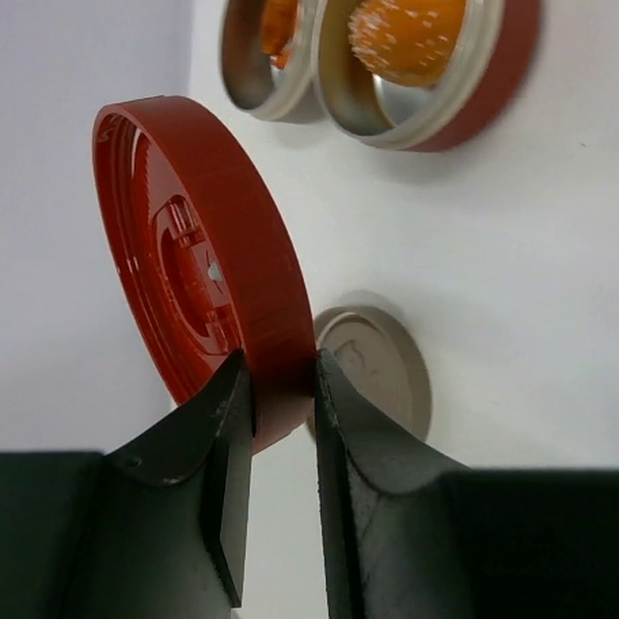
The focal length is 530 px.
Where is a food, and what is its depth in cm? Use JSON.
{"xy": [405, 27], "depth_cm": 25.3}
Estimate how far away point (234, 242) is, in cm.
12.4
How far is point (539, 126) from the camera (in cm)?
25.4
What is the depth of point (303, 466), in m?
0.071
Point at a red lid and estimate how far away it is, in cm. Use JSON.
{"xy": [177, 174], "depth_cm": 12.6}
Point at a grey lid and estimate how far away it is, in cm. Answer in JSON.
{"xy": [375, 350], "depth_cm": 34.7}
